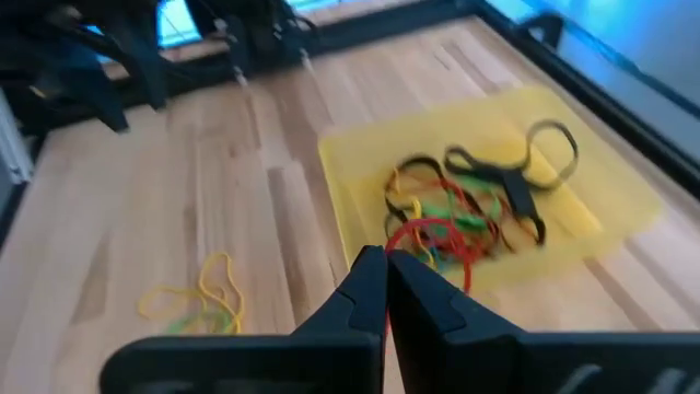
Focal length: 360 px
| 3D distance between point (326, 327) and point (382, 269) (cm) | 2.9 |
| distance camera to point (607, 126) (cm) | 41.5 |
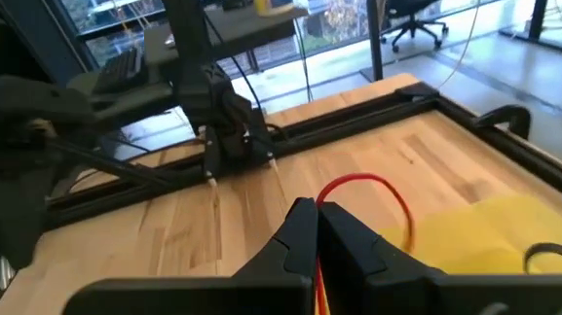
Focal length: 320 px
| 3D distance between point (545, 98) and point (413, 134) (cm) | 206.7 |
| distance camera to point (413, 134) (cm) | 51.6 |
